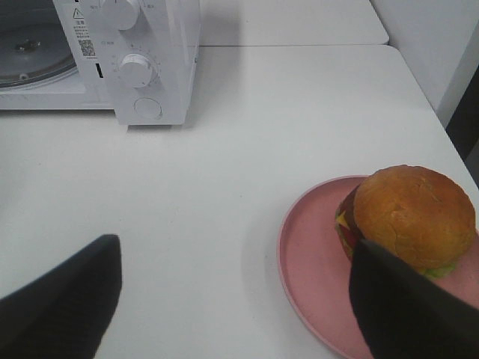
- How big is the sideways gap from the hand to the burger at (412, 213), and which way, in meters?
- 0.138 m to the right.
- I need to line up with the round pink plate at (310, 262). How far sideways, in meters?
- 0.076 m to the right.
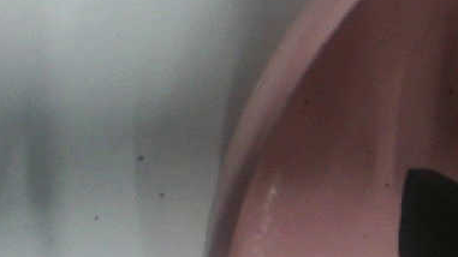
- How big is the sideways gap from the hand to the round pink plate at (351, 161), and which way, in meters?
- 0.039 m to the right.
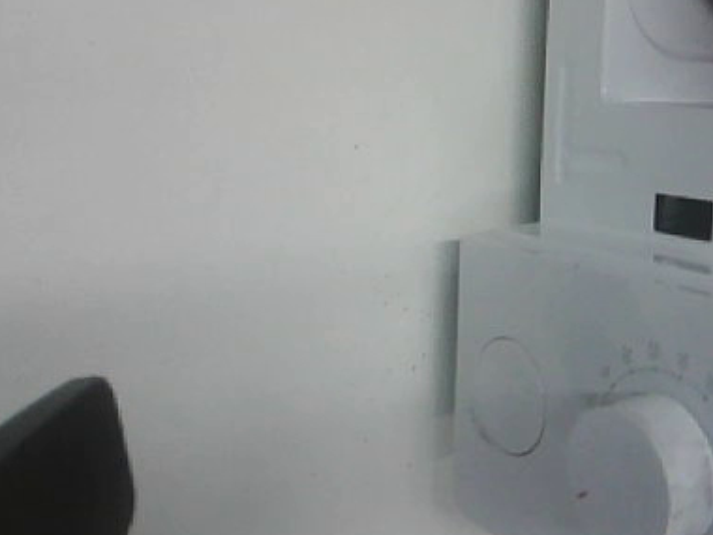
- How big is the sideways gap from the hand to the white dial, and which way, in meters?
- 0.040 m to the right.
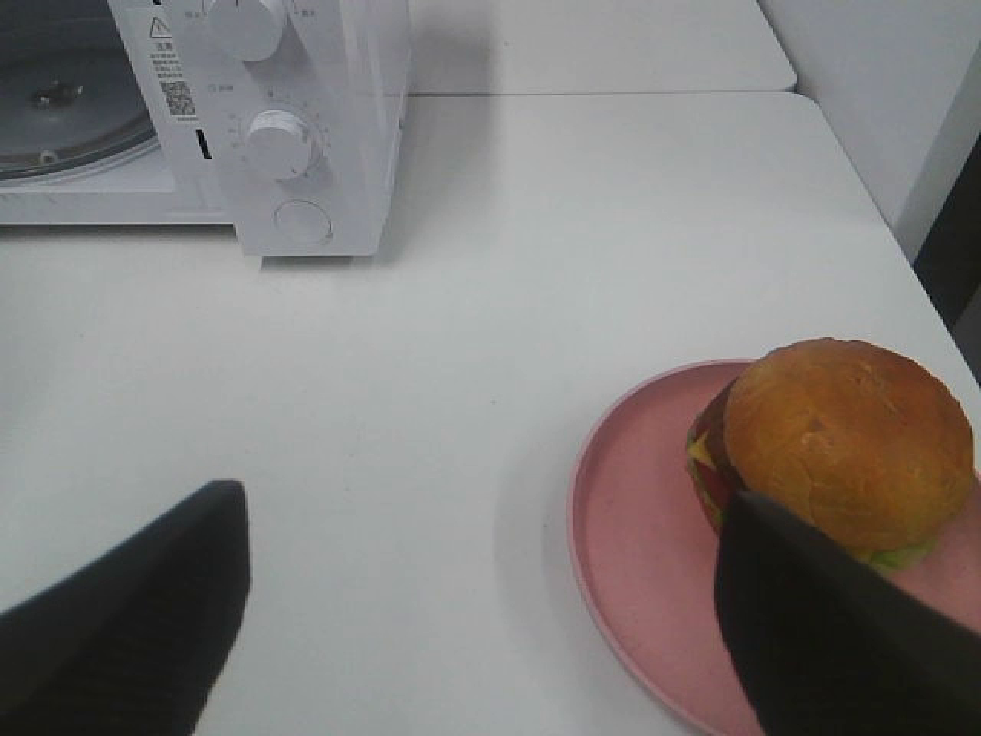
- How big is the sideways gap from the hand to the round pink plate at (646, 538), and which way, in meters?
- 0.080 m to the right.
